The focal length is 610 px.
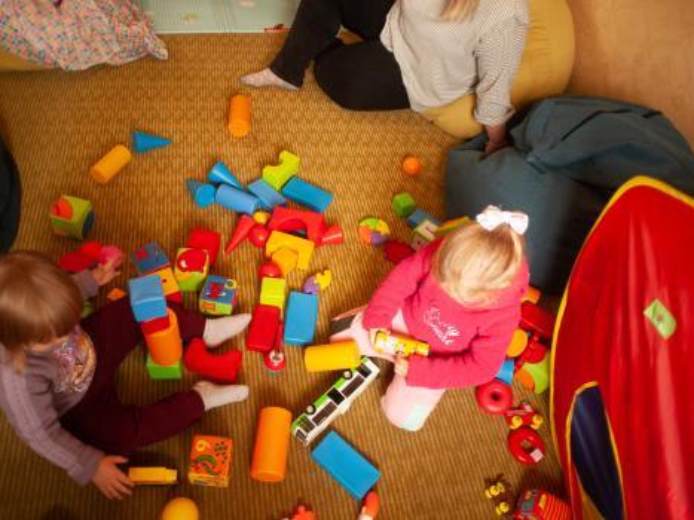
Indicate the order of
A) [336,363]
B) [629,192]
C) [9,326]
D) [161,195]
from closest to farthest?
[9,326]
[629,192]
[336,363]
[161,195]

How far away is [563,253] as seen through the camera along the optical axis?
1.33 metres

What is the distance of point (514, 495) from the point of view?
1162mm

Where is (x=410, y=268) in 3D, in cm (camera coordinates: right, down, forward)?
(11, 1, 108)

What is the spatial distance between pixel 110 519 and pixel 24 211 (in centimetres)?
74

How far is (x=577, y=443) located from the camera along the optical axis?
3.69ft

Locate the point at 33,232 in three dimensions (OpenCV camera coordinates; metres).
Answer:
(-0.70, -0.06, 1.35)

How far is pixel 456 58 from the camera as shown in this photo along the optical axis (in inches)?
57.4

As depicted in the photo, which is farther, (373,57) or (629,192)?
(373,57)

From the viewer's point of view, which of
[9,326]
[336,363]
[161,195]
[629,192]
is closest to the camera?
[9,326]

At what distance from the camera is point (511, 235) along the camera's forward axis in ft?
2.86

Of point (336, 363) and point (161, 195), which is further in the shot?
point (161, 195)

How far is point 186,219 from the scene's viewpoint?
1421 mm

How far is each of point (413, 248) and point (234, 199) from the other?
0.43 m

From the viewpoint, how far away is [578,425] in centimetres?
112

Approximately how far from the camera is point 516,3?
4.41 ft

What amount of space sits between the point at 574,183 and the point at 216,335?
0.83 meters

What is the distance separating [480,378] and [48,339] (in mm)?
705

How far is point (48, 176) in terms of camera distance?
4.74ft

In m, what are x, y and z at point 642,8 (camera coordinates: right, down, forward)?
(0.71, -0.60, 1.48)

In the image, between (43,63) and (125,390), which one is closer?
(125,390)

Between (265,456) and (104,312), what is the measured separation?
394mm

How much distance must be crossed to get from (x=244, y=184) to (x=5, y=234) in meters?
0.54
